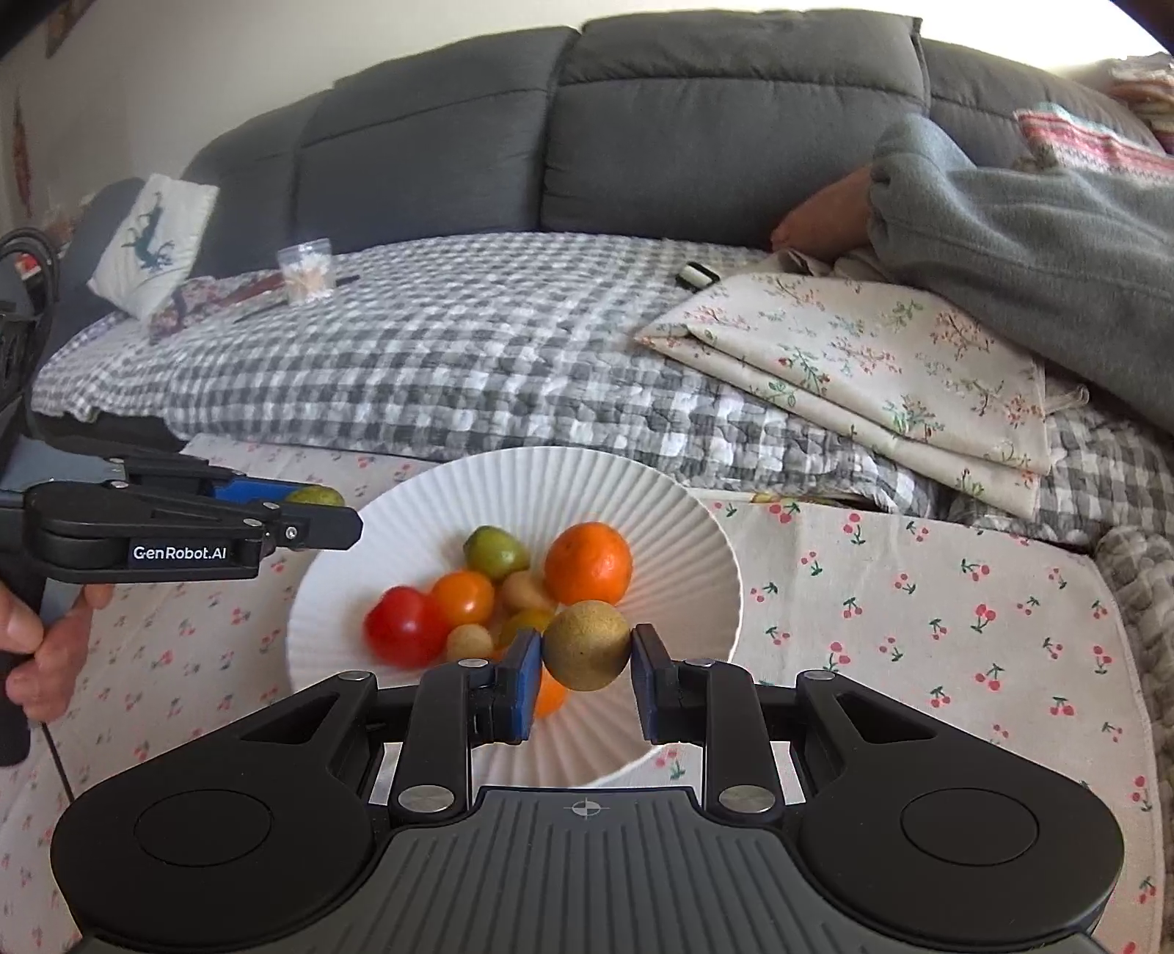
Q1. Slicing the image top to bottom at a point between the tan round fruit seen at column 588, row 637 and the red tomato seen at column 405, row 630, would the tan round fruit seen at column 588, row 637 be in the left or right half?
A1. right

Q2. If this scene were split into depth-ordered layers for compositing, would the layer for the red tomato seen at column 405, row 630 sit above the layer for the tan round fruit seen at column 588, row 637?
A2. no

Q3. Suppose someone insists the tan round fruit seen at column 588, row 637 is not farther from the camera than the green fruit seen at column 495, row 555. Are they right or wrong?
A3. right

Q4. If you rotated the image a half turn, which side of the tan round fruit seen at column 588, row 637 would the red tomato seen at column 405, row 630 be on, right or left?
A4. right

